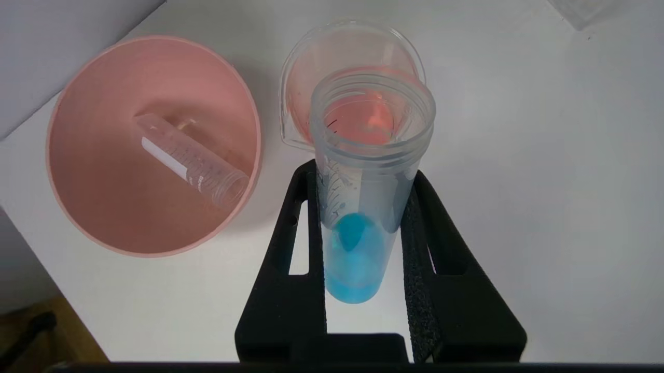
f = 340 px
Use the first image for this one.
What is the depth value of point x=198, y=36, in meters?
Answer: approximately 0.305 m
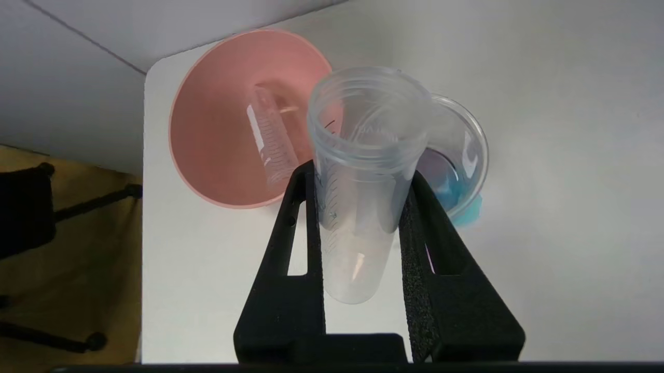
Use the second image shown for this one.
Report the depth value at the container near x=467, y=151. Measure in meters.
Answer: approximately 0.194 m
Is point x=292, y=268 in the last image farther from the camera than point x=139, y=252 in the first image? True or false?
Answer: true
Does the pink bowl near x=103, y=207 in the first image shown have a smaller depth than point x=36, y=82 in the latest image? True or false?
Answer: true
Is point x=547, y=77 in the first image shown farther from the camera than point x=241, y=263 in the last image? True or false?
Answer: false
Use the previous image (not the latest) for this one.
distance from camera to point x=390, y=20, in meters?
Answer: approximately 0.293 m
